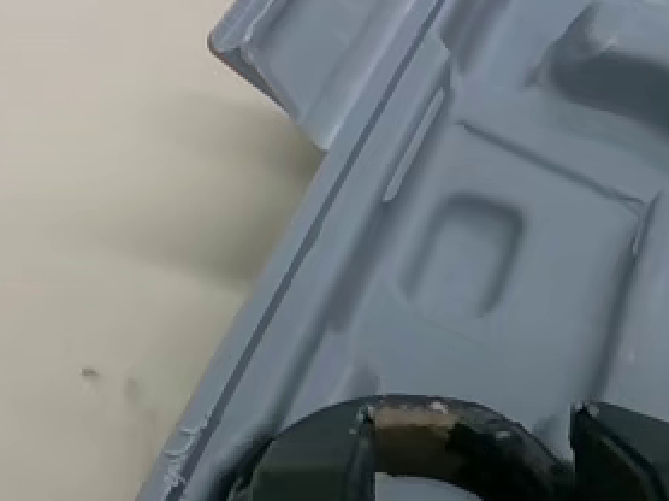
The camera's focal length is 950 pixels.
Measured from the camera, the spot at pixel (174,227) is 149 mm away.
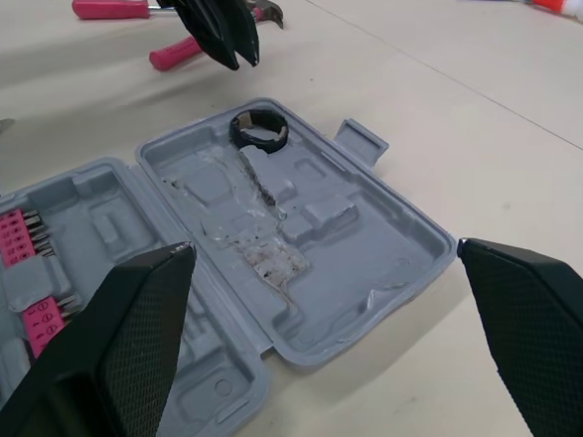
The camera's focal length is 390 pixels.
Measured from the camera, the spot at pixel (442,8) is 504 mm away.
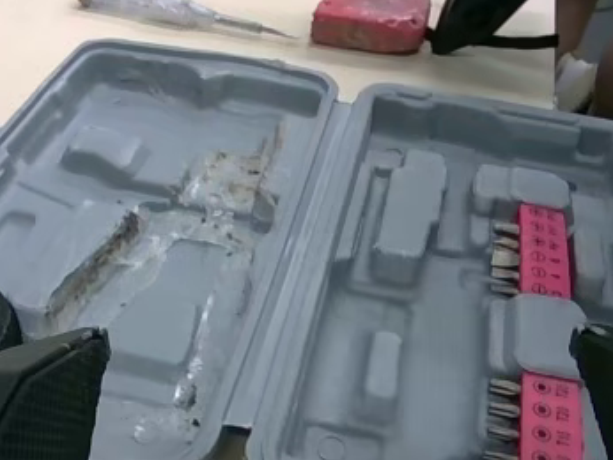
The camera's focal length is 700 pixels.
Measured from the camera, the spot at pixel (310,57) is 365 mm away.
